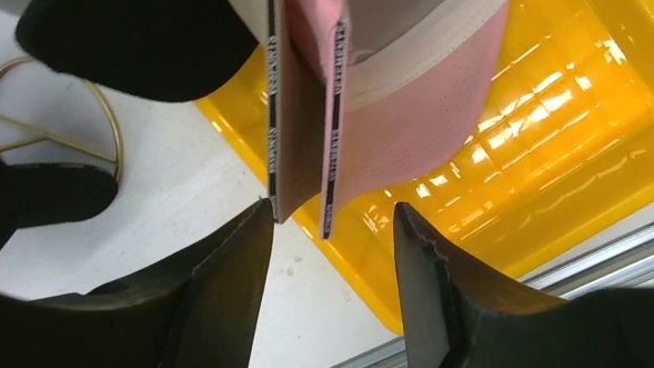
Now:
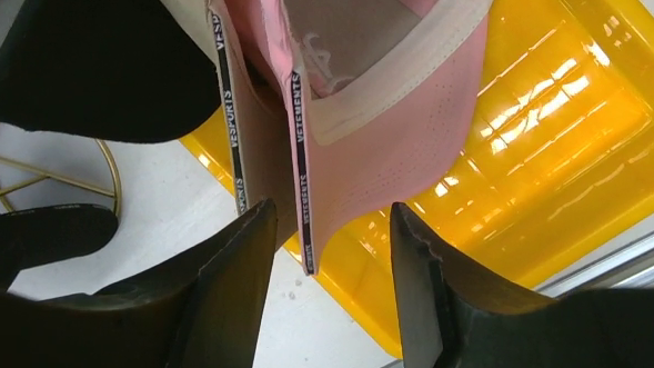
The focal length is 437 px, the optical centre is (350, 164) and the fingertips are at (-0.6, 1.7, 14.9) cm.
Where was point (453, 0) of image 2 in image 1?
out of view
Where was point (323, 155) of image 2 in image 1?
[348, 119]
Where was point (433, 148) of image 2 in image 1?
[444, 128]
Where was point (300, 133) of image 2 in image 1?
[338, 86]
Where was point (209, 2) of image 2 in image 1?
out of view
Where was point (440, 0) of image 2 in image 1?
out of view
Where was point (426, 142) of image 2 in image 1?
[438, 123]
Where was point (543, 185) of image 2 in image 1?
[547, 173]
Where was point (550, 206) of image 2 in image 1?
[552, 194]
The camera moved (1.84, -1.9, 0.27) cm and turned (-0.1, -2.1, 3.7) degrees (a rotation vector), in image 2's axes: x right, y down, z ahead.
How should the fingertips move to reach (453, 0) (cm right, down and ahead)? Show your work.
In image 1: out of view, so can't triangulate
Depth by eye: about 26.4 cm
Right of the camera = (x - centre x) * depth / focal length = (453 - 350) * 26.4 / 437 = 6.2 cm
Down from the camera = (y - centre y) * depth / focal length = (0 - 164) * 26.4 / 437 = -9.9 cm
From the fingertips = (right, down, depth) - fingertips = (6.2, -9.9, 26.4) - (-0.6, 1.7, 14.9) = (6.8, -11.6, 11.5) cm
Would closing now pinch that exact spot? no
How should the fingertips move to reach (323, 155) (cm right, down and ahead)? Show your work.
In image 1: (348, 119)
Lens distortion: small
Corrected for the turn = (348, 119) rotated by (0.1, 2.1, -3.7) degrees = (361, 118)
Parallax in x = 361 - 323 = 38 px
Pixels from centre = 361 - 350 = 11 px
Depth = (focal length * move right - pixels from centre * move ahead) / parallax = (437 * 1.84 - 11 * 0.27) / 38 = (804.08 - 2.97) / 38 = 801.11 / 38 = 21.1 cm
Right of the camera = (x - centre x) * depth / focal length = (323 - 350) * 21.1 / 437 = -1.3 cm
Down from the camera = (y - centre y) * depth / focal length = (155 - 164) * 21.1 / 437 = -0.4 cm
From the fingertips = (right, down, depth) - fingertips = (-1.3, -0.4, 21.1) - (-0.6, 1.7, 14.9) = (-0.7, -2.1, 6.2) cm
Would closing now pinch that exact spot? no
